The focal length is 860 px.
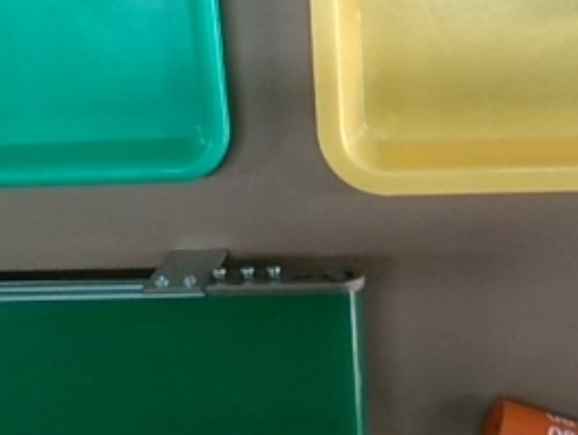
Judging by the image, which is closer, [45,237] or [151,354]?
[151,354]

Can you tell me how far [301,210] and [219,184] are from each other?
50mm

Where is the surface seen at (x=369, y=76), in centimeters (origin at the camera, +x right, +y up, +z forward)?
(4.5, 7.9, 47.2)

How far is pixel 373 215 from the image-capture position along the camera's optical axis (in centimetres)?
49.4

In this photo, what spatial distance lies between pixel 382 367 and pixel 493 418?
73 mm

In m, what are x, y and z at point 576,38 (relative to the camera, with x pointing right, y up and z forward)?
(0.157, 0.097, 0.450)

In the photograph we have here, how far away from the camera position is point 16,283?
0.49 meters

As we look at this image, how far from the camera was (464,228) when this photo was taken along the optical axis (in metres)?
0.49

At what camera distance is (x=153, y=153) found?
1.612ft

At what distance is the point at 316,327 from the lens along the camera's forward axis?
1.467 ft

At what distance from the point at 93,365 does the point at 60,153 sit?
12.3 centimetres

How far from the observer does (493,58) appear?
1.508 feet

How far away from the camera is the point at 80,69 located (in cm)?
49.5

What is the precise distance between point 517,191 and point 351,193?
0.10 m

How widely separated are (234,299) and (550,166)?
18.2 cm

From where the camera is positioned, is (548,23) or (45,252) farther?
(45,252)

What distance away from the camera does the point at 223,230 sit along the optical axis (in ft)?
1.68

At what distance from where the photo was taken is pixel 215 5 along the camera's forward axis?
457 millimetres

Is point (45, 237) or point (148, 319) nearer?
point (148, 319)

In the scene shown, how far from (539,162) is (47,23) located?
0.28m

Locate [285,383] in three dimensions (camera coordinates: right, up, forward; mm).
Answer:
(-1, -88, 458)
